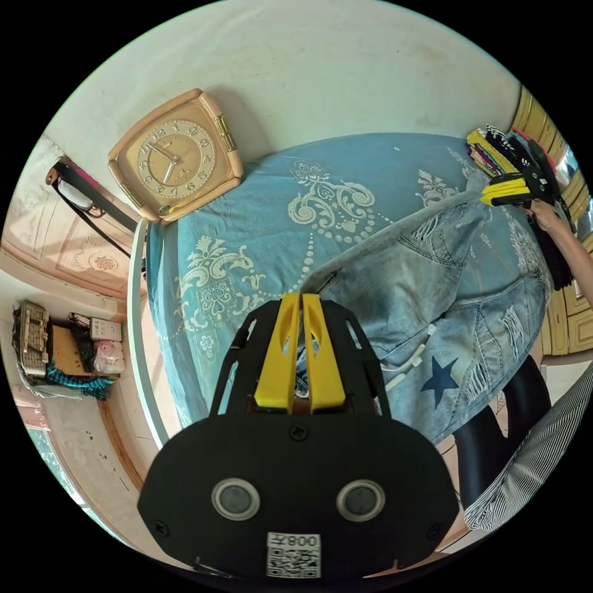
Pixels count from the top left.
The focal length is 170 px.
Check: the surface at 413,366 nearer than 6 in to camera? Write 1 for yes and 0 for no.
0

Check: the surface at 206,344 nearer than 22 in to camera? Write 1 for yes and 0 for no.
1

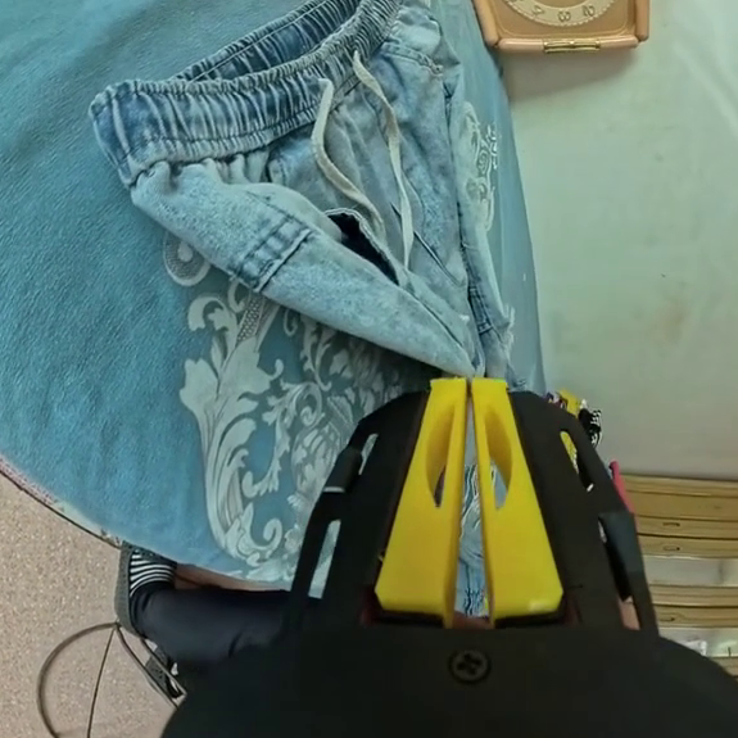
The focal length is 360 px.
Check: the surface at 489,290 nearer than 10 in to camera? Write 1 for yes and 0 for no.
0

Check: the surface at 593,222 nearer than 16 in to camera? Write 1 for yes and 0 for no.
0

